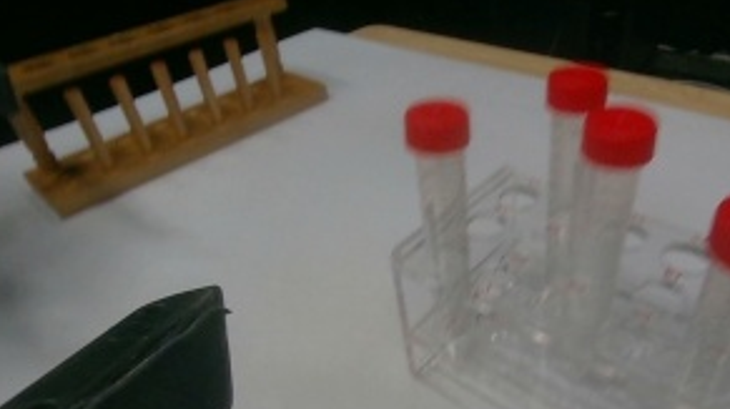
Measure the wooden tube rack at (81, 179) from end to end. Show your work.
Real size ≈ 20.2 cm
Edge pixels: (29, 144), (274, 42)
Size in pixels = √((274 − 29)² + (144 − 42)²) = 265 px
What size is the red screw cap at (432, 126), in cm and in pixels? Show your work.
Real size ≈ 1.9 cm
Edge pixels: (405, 126), (467, 126)
Size in pixels = 467 − 405 = 62 px
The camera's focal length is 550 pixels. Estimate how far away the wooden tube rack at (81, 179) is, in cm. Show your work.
Depth = focal length × real size / size in pixels = 550 × 20.2 / 265 = 41.9 cm
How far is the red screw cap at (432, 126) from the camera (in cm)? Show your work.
Depth = focal length × real size / size in pixels = 550 × 1.9 / 62 = 16.9 cm
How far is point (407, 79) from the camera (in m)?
0.523
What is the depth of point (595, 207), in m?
0.168
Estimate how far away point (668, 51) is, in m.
2.053
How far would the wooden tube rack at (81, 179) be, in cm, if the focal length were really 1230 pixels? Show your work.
Depth = focal length × real size / size in pixels = 1230 × 20.2 / 265 = 93.8 cm
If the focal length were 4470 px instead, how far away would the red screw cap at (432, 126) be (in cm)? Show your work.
Depth = focal length × real size / size in pixels = 4470 × 1.9 / 62 = 137.0 cm
